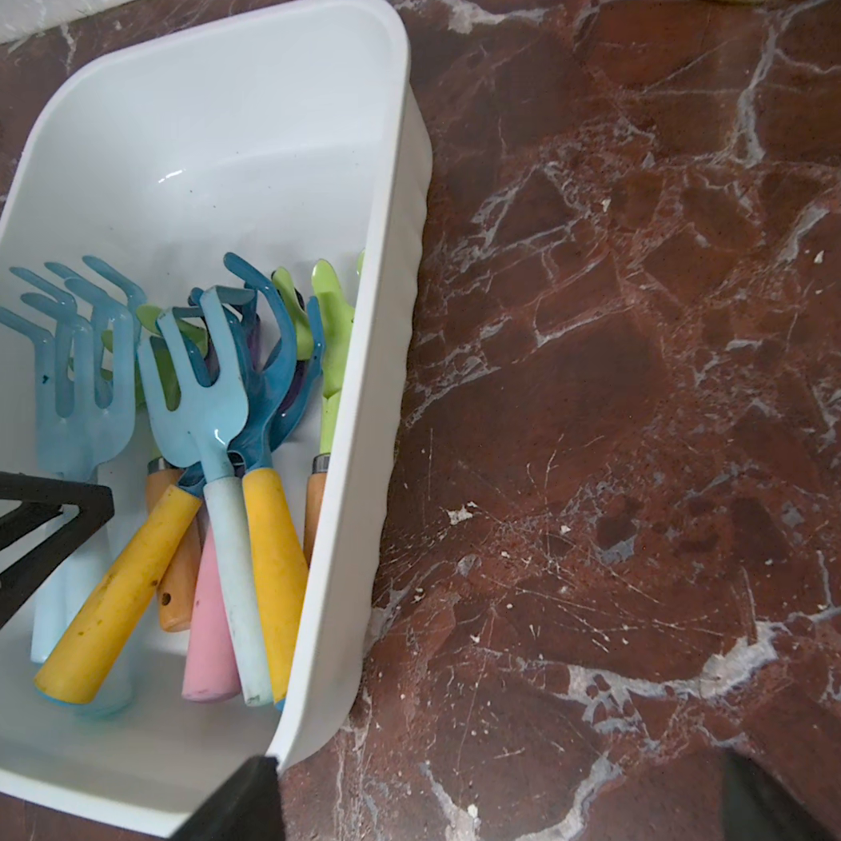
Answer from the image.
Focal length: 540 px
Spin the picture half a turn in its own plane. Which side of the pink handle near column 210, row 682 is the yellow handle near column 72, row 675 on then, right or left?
right
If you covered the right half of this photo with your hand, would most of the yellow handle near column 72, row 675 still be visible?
yes
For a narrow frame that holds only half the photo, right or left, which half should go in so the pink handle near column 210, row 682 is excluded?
right
